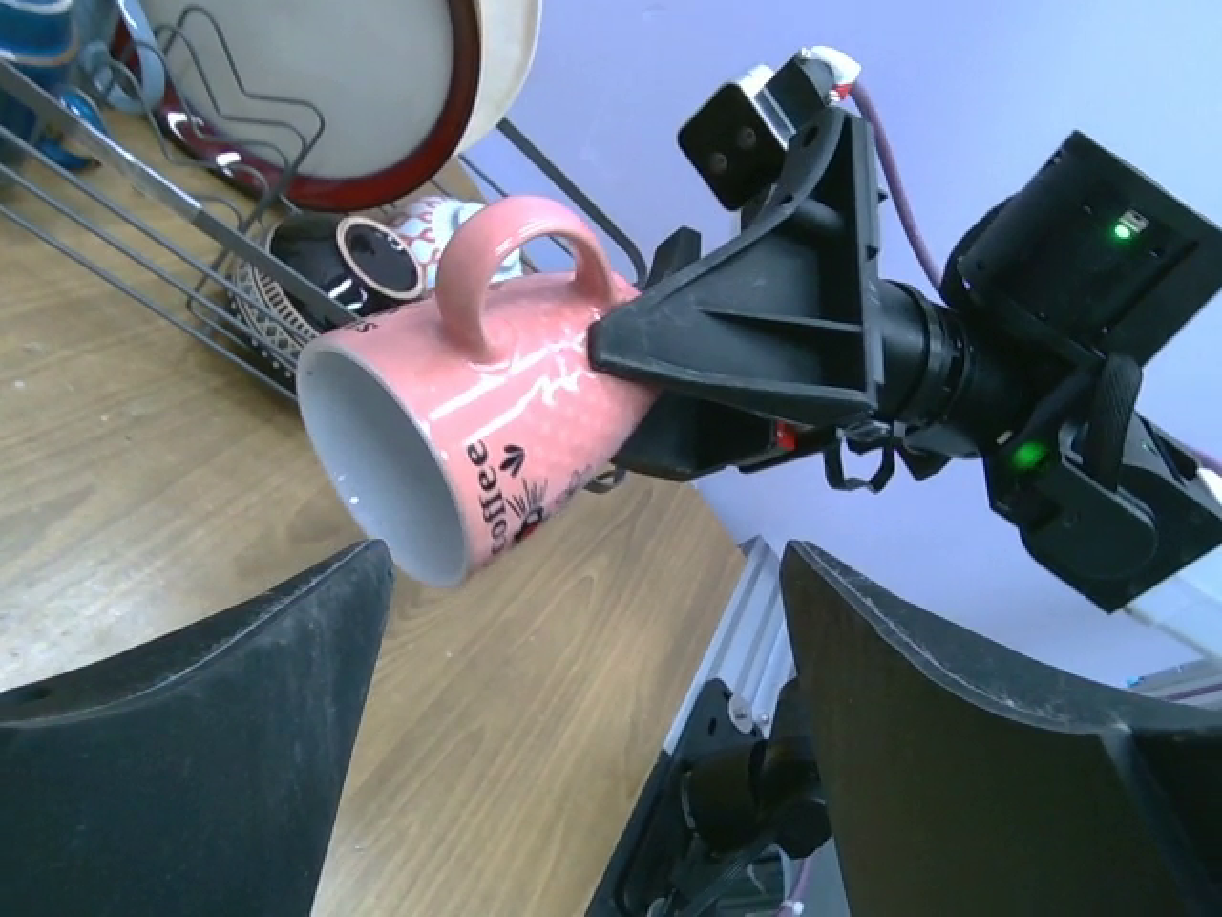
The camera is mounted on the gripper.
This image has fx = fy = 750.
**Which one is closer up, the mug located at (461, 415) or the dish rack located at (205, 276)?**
The mug.

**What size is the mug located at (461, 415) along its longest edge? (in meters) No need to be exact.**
0.09 metres.

